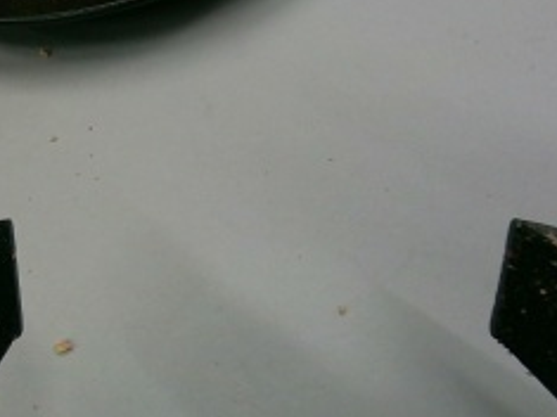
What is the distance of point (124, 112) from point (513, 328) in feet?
0.420

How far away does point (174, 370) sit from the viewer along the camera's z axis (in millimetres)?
119

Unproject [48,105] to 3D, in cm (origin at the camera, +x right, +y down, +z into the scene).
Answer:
(-8.0, -3.6, 17.0)

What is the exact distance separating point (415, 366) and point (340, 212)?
43 mm

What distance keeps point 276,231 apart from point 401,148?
45 millimetres

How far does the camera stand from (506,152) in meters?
0.151

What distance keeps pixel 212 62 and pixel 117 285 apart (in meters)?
0.088

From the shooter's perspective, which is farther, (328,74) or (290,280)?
(328,74)

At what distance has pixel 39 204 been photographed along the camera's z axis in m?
0.146

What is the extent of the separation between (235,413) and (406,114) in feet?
0.326

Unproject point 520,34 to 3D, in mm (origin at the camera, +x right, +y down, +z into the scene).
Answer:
(78, -57, 179)

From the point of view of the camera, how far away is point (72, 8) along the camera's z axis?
0.537 feet

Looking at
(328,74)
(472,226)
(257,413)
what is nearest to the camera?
(257,413)

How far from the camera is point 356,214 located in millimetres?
141

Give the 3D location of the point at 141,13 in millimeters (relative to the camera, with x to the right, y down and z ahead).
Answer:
(-55, -78, 197)

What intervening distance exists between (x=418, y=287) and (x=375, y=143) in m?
0.046

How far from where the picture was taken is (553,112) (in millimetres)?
159

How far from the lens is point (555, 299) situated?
8.2 cm

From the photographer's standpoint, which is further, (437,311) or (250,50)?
(250,50)

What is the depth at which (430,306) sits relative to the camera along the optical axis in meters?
0.127

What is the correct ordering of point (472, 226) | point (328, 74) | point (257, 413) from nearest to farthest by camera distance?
point (257, 413) < point (472, 226) < point (328, 74)

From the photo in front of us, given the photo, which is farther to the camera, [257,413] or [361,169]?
[361,169]

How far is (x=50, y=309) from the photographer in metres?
0.127
